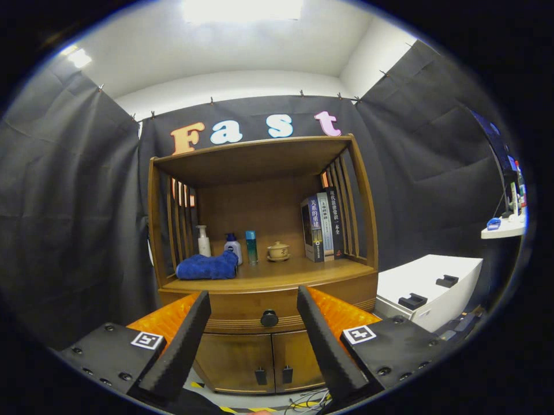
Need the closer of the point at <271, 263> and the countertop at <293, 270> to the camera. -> the countertop at <293, 270>
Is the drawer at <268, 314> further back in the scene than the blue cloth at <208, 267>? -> no
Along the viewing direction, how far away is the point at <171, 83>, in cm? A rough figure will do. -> around 143 centimetres
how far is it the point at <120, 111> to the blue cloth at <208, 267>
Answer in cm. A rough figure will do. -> around 168 centimetres
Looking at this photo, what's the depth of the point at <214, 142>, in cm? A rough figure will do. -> around 133 centimetres
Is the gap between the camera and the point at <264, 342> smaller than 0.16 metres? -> no
